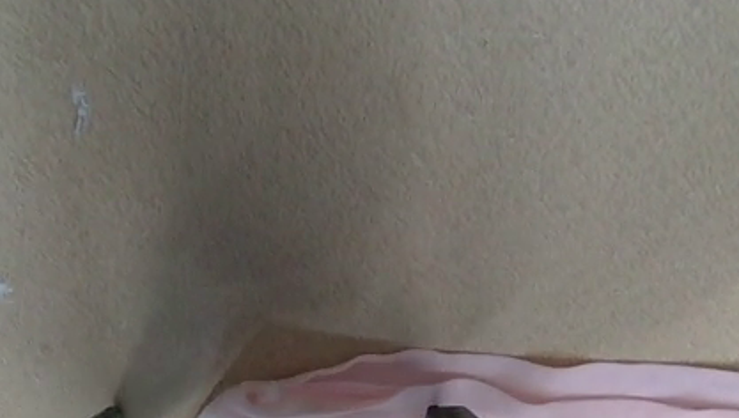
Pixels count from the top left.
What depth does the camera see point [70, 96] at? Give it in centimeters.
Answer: 10.5 centimetres
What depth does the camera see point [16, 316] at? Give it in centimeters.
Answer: 12.5 centimetres
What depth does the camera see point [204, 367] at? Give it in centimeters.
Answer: 13.9 centimetres
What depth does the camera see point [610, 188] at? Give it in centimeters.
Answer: 13.1 centimetres
